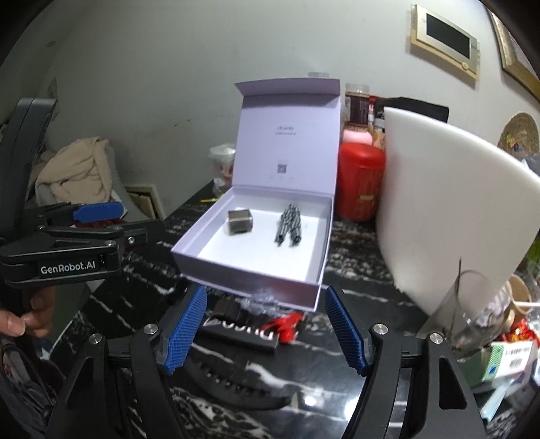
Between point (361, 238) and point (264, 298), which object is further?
point (361, 238)

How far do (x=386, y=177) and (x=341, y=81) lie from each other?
1.038ft

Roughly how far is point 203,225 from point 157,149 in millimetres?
647

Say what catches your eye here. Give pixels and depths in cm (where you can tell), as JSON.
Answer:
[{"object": "white board", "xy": [449, 203]}, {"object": "red canister", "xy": [361, 182], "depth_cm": 35.7}, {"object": "black-and-white checked hair clip", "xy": [289, 225], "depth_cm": 39.2}, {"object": "smoky clear case", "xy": [240, 221]}, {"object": "black comb-like clip", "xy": [236, 385], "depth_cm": 18.7}, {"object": "open lilac box", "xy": [317, 257]}]

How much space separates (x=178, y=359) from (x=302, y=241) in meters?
0.326

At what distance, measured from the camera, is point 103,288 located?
0.299 meters

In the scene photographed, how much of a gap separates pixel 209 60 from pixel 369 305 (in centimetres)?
77.4

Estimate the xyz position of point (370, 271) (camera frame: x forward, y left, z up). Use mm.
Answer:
(309, -173, -68)

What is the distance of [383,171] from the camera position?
34.7cm

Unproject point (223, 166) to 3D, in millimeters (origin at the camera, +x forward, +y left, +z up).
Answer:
(465, 101, 149)

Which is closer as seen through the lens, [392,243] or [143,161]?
[392,243]

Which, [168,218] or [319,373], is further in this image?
[168,218]

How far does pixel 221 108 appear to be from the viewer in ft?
1.935

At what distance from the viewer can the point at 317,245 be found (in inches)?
14.35

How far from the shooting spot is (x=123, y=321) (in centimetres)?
24.8

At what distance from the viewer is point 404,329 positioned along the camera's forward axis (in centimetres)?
21.7

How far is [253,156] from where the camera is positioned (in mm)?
431

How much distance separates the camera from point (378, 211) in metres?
0.393
